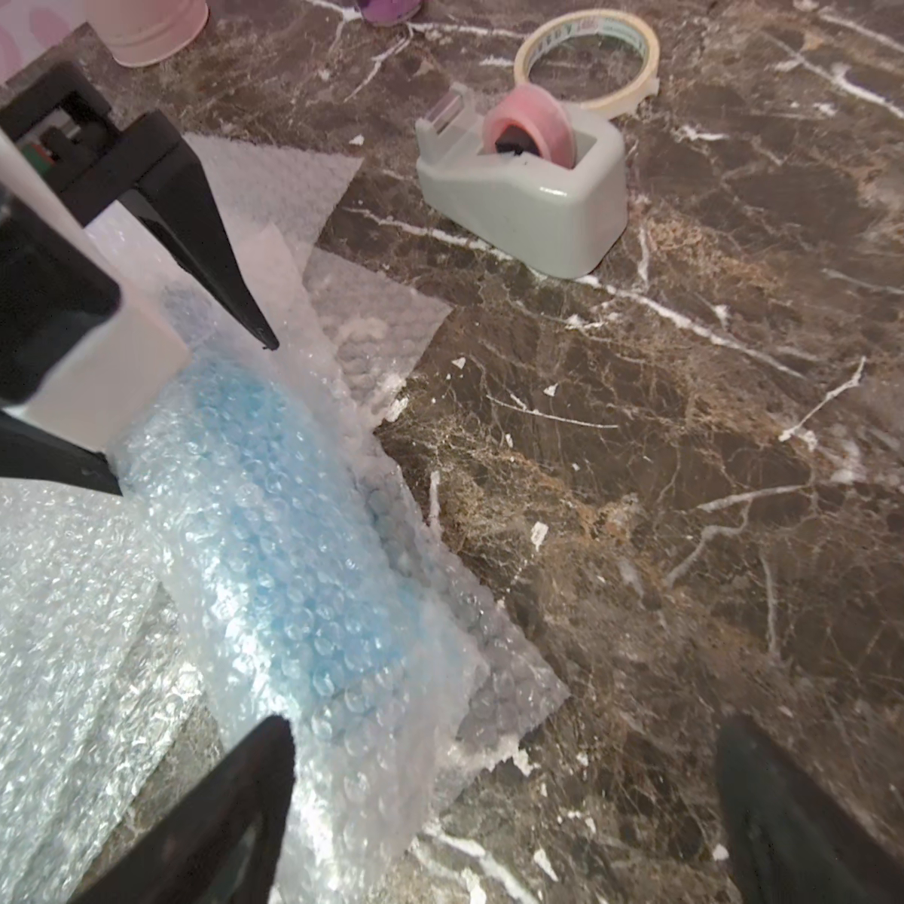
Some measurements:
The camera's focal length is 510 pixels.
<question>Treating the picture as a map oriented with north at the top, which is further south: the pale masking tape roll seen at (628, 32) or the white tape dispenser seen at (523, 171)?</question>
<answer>The white tape dispenser</answer>
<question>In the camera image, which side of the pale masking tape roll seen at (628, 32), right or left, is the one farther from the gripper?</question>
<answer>Right</answer>
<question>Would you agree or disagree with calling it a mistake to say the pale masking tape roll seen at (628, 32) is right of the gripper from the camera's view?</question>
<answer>Disagree</answer>
